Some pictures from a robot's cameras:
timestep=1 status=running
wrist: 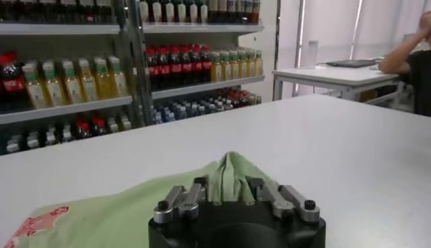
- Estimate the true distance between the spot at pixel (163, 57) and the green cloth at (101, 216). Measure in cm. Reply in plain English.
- That's roughly 113.6 cm.
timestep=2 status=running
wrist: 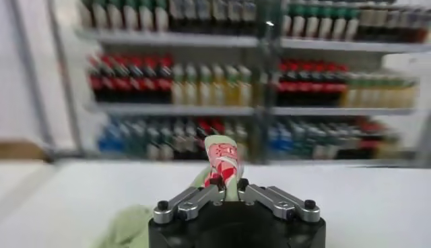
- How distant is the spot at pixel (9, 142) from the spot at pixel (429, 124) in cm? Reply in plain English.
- Around 294.7 cm, point to point.
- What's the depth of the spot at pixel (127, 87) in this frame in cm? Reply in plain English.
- Looks like 114.5 cm.
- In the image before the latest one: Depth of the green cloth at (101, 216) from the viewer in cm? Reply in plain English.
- About 26.5 cm from the camera.
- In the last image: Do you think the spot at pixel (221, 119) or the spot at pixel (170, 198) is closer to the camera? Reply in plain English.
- Should be the spot at pixel (170, 198).
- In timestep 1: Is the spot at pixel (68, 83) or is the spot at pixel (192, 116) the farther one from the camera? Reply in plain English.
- The spot at pixel (192, 116) is the more distant one.
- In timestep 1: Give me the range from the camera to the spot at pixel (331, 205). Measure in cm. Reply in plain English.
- Roughly 28.9 cm.
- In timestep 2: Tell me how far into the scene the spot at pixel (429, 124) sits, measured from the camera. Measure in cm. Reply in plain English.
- It's roughly 120.7 cm from the lens.
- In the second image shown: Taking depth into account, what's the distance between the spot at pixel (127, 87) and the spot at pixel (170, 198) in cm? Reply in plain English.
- They're about 88.4 cm apart.
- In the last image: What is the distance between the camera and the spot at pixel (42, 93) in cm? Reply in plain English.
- That's 166.6 cm.
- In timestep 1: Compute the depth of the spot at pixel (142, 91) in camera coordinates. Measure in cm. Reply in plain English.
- 114.7 cm or so.
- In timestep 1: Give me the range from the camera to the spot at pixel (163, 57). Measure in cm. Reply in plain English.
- About 126.9 cm.
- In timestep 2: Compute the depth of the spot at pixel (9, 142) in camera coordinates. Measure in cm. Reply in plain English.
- 182.1 cm from the camera.
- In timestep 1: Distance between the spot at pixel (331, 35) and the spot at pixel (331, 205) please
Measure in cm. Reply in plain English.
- approx 318.4 cm
